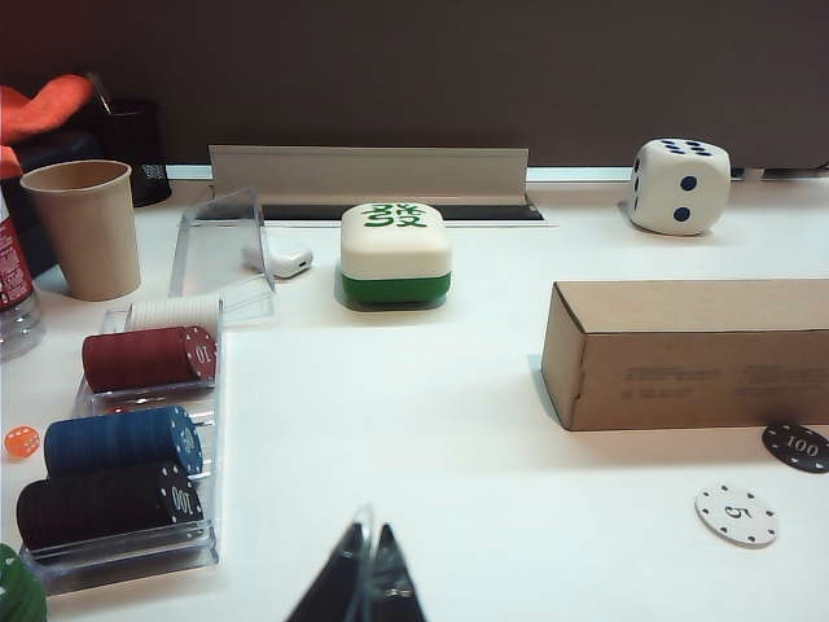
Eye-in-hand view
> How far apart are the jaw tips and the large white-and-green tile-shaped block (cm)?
35.0 centimetres
